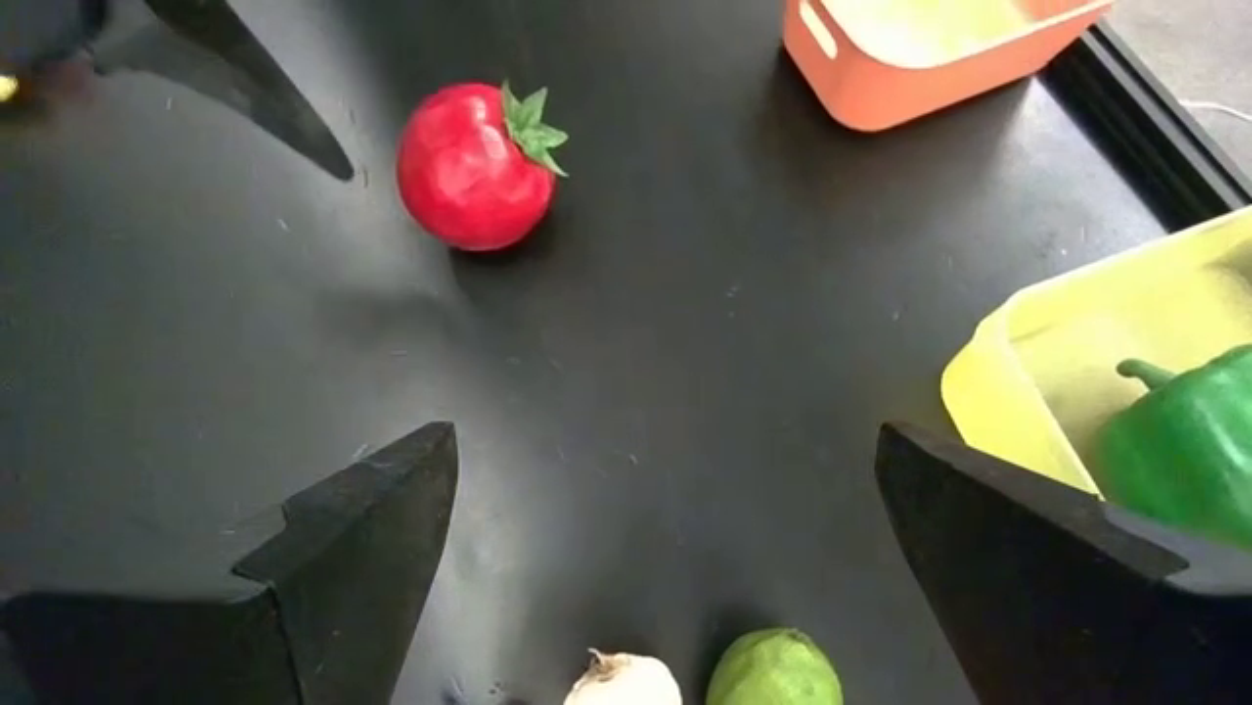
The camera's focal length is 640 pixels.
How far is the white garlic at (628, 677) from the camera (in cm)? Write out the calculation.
Real size ≈ 3.3 cm
Endpoints: (580, 677), (673, 677)
Apparent size = 673 − 580 = 93 px
Distance = focal length × real size ÷ apparent size = 640 × 3.3 ÷ 93 = 22.7 cm
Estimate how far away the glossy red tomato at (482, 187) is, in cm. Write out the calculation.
Real size ≈ 6.7 cm
Endpoints: (482, 85), (482, 249)
Apparent size = 249 − 85 = 164 px
Distance = focal length × real size ÷ apparent size = 640 × 6.7 ÷ 164 = 26.1 cm
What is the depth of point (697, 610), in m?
0.253
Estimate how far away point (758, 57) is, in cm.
34.7
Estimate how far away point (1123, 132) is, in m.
0.327
